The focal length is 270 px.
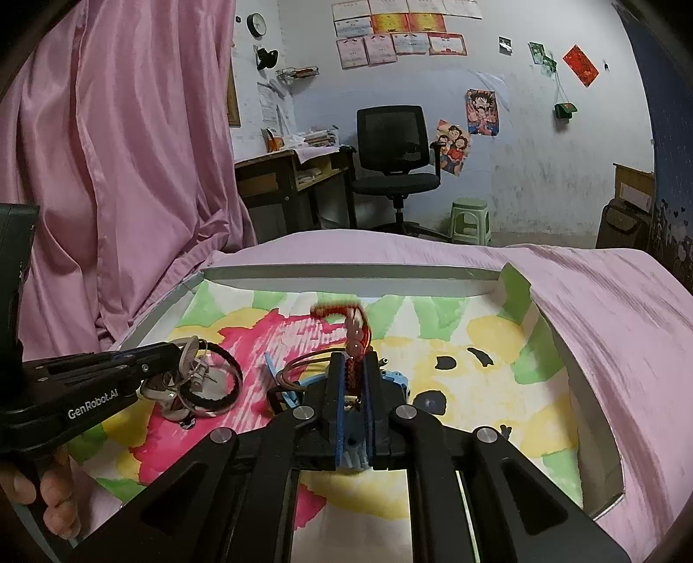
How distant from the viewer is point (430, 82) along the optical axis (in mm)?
1369

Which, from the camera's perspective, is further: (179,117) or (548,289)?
(179,117)

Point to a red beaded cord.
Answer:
(357, 342)

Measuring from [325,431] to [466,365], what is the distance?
14.3cm

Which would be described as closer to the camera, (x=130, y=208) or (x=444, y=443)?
(x=444, y=443)

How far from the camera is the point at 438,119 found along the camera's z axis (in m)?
1.510

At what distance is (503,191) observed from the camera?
5.440 feet

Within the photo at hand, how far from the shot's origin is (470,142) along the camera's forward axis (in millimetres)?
1542

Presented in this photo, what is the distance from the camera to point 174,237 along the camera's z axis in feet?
2.053

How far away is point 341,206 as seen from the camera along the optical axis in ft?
6.364

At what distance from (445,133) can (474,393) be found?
1.931 meters

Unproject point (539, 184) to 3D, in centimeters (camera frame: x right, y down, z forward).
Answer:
(147.3, -83.5, 154.3)

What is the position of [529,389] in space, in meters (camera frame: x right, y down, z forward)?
(0.128, 0.069, 0.147)

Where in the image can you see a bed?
(607, 303)

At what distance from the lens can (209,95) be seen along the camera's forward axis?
2.003 ft

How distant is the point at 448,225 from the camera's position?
1881 millimetres

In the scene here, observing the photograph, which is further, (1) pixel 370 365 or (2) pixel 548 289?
(2) pixel 548 289

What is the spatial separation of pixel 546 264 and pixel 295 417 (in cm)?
41.7

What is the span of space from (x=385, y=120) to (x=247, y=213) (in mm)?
1175
